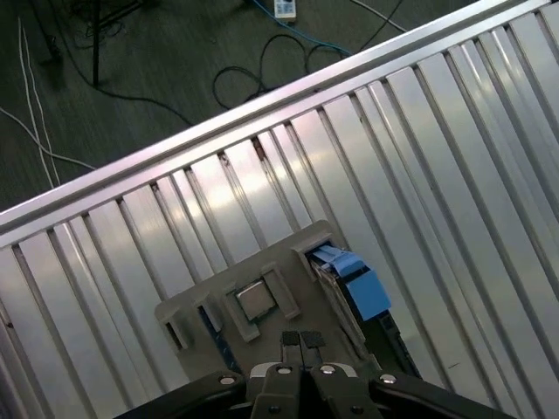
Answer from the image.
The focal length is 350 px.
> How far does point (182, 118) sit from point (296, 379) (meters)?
It comes to 1.214 metres.
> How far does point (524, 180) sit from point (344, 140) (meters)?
It comes to 0.210 metres.
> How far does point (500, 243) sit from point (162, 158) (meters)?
It comes to 0.388 metres.
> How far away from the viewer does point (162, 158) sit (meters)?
It's about 0.381 metres away.
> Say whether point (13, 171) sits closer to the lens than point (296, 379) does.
no
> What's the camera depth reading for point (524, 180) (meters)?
Around 0.389 metres.
